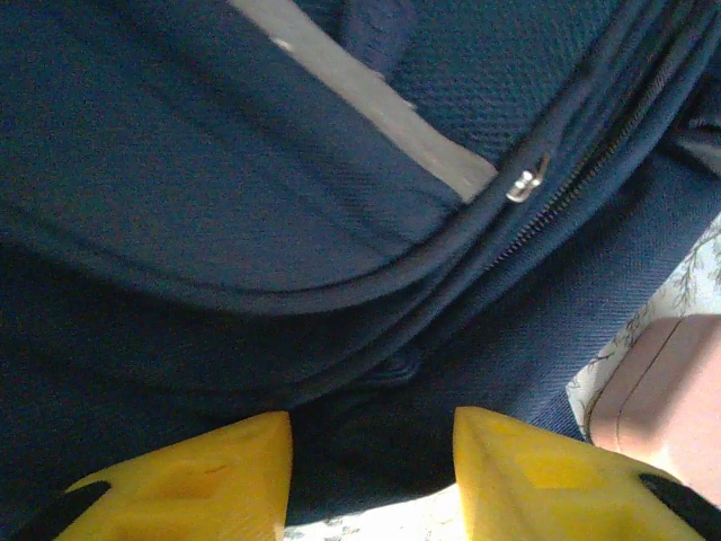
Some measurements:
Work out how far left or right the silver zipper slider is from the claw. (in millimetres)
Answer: 34 to the right
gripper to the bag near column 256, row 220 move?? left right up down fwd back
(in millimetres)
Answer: 22 to the left; 45 up; 8 forward
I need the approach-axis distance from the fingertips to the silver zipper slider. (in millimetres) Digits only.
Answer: 23
